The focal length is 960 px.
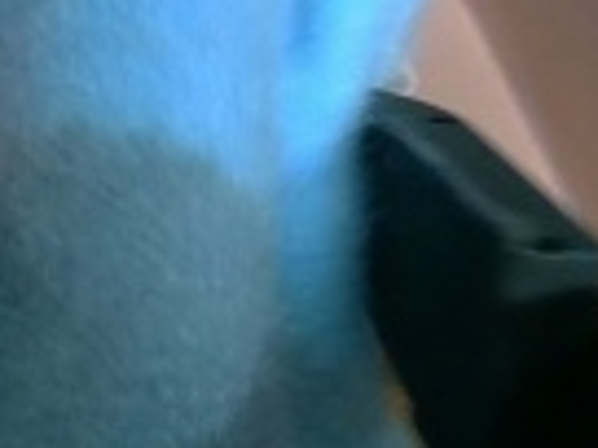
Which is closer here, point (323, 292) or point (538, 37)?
point (323, 292)

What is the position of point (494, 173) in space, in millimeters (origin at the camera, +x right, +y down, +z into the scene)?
(16, -5, 88)

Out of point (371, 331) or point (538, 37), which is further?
point (538, 37)

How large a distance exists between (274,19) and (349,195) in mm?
18

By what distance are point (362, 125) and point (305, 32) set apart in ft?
0.035

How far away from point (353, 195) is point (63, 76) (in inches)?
1.22

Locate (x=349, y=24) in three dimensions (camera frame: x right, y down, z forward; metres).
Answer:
(0.005, -0.020, 0.097)

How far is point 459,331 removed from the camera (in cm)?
8.3

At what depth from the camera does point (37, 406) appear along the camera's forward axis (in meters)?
0.076

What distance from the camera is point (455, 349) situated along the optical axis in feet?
0.276

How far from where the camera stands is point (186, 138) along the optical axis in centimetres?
8.2

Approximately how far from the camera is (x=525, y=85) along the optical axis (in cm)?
16.5

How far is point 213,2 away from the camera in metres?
0.085

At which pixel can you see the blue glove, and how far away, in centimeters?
(134, 19), 8.2 centimeters

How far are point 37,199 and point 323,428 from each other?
32 millimetres

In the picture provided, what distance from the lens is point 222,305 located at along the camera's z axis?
0.081 meters

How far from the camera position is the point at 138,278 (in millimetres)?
79
